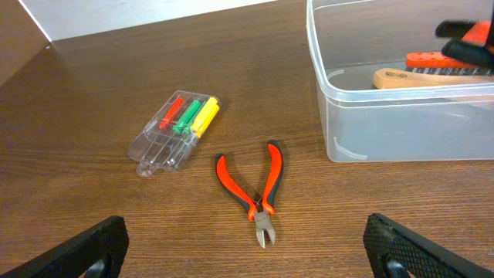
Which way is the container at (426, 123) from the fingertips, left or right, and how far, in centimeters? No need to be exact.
I'd say 14 centimeters to the right.
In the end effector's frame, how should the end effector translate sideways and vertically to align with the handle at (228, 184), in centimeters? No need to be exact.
Go 2 centimeters to the left and 7 centimeters down.
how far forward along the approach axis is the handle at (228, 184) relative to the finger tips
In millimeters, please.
129 millimeters forward.
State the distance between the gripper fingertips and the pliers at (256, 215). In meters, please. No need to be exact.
Approximately 0.13 meters.
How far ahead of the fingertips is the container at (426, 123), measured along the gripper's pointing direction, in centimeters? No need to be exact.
The container at (426, 123): 11 centimeters.
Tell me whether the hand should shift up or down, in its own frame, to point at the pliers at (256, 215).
Shift down.
